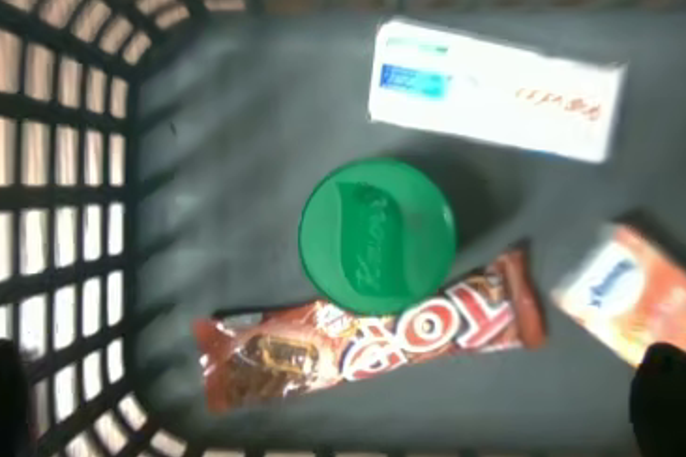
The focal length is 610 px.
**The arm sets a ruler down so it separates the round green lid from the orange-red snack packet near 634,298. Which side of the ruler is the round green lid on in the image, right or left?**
Left

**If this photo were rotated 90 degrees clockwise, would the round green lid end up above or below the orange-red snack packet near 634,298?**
Above

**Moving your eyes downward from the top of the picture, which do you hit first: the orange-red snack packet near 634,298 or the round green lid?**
The round green lid

